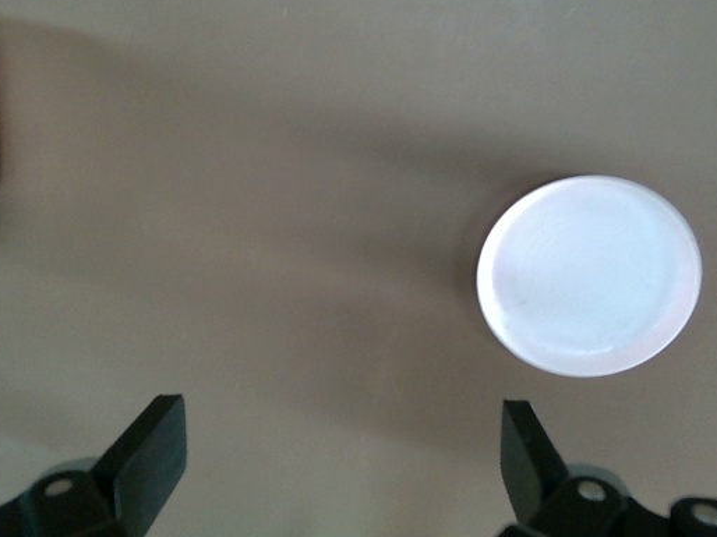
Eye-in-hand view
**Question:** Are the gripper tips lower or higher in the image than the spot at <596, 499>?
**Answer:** Higher.

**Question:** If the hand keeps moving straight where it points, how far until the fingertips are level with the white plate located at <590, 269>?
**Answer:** Roughly 31.4 cm.

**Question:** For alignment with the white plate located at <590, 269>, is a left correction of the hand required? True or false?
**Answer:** False.

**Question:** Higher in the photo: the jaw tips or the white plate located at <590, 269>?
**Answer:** The white plate located at <590, 269>.

